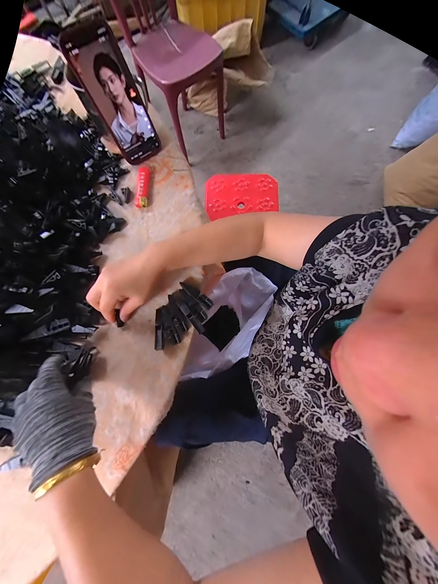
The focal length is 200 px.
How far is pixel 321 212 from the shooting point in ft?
4.059

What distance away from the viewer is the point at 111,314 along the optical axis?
301mm

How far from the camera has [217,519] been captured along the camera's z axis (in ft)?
2.917

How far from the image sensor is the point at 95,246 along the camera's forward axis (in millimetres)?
351

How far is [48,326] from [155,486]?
927 millimetres

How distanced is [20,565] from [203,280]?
45.9 cm

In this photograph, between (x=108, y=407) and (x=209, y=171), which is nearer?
(x=108, y=407)

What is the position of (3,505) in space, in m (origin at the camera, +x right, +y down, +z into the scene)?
(-0.304, 0.301, 0.276)

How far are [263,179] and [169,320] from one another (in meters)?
0.654

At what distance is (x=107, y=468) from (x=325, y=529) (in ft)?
0.933

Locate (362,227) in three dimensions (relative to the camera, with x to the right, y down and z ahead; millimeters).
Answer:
(169, -76, 230)

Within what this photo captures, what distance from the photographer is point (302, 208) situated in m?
1.223

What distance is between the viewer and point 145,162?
37.8 cm

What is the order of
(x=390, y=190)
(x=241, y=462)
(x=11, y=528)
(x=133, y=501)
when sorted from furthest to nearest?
(x=390, y=190) → (x=241, y=462) → (x=133, y=501) → (x=11, y=528)

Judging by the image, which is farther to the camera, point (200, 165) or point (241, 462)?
point (200, 165)

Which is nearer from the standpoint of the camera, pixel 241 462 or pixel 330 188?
pixel 241 462

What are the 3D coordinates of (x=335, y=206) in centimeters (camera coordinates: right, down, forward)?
(72.6, -52.9, 121.9)

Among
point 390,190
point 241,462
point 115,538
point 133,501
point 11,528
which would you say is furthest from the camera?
point 390,190

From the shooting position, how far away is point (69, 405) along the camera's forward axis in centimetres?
23.1

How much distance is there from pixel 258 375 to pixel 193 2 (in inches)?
54.76

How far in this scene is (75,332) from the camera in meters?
0.312

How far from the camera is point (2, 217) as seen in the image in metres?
0.290

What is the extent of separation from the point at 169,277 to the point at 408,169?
135.2 centimetres
